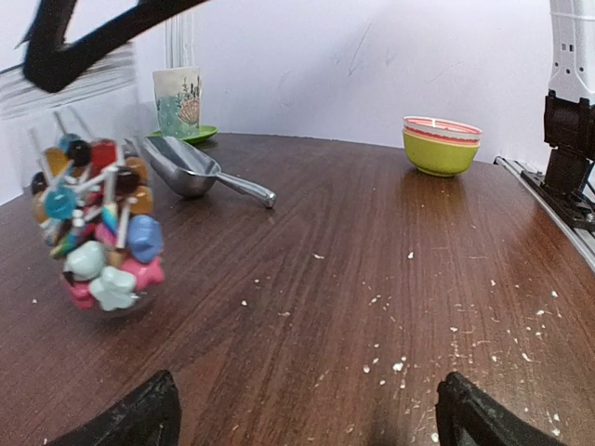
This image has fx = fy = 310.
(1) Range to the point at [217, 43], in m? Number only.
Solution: 0.596
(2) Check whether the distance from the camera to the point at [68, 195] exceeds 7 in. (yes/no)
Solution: No.
